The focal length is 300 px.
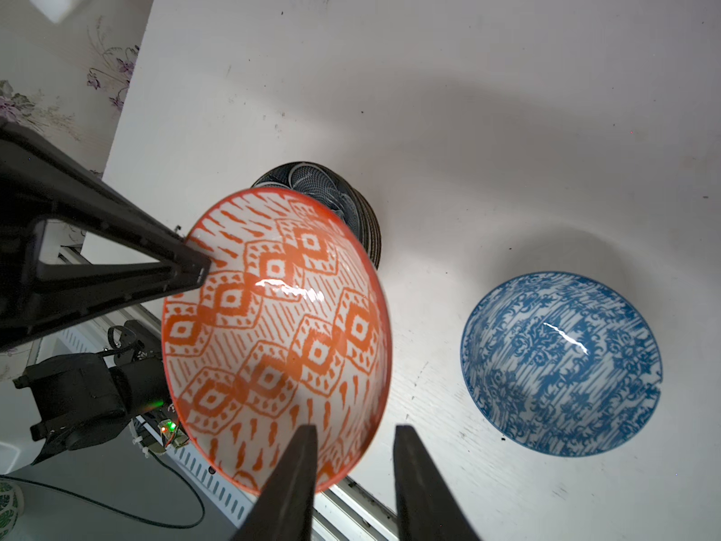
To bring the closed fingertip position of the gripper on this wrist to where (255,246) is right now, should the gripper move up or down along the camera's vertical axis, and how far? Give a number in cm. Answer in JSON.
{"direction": "up", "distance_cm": 6.1}

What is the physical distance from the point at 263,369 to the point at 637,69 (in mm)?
345

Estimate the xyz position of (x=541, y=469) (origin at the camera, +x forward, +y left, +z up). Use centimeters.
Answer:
(26.4, -15.2, -15.7)

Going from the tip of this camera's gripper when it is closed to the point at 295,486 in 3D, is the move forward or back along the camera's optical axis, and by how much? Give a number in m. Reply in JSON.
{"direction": "back", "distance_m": 0.025}

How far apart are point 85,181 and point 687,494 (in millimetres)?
404

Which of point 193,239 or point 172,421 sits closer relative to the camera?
point 193,239

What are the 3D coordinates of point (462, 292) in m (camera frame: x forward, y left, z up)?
(0.287, -0.094, -0.019)

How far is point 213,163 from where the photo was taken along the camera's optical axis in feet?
1.281

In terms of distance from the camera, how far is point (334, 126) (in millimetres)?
332

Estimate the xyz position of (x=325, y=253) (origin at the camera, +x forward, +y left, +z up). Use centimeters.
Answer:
(13.8, 1.6, 0.7)

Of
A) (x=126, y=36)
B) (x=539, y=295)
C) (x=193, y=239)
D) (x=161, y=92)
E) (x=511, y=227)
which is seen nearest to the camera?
(x=193, y=239)

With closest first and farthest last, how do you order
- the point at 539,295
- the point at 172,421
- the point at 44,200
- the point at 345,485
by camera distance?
the point at 44,200 < the point at 539,295 < the point at 345,485 < the point at 172,421

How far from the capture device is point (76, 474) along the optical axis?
0.475 meters

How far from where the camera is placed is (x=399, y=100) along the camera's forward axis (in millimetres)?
309

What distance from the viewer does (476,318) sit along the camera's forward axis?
0.232 metres

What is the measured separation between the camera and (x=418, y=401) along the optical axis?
0.298 metres

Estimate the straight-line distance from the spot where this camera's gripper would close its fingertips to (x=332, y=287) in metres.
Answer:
0.067

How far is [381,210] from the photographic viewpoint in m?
0.313

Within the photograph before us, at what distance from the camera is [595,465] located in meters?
0.252

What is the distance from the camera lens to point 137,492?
42.7cm

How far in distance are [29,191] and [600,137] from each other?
34.6 centimetres

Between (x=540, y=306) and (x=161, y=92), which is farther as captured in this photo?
(x=161, y=92)

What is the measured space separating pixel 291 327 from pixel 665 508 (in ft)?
1.014

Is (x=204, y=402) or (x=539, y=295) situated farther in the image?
(x=539, y=295)

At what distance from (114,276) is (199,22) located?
1.436ft

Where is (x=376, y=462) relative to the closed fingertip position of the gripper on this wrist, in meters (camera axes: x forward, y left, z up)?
(0.216, -0.019, -0.132)

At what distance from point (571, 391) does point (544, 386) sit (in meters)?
0.018
